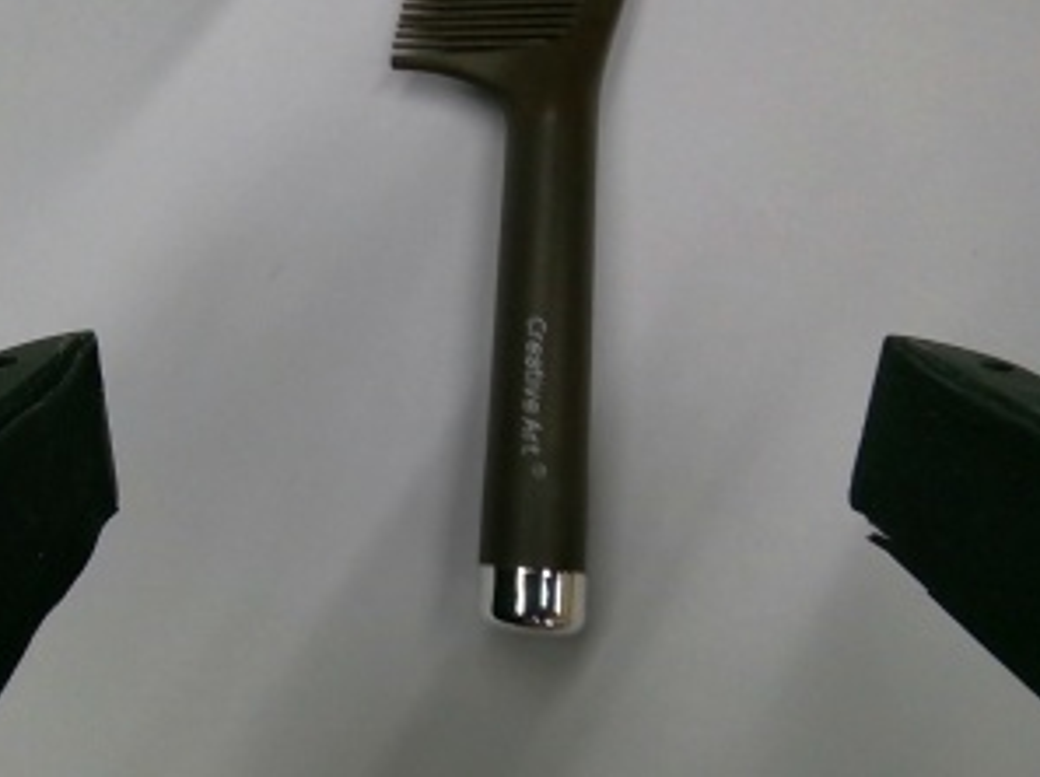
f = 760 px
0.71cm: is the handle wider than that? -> yes
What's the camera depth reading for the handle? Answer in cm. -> 14.6
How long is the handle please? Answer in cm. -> 10.0
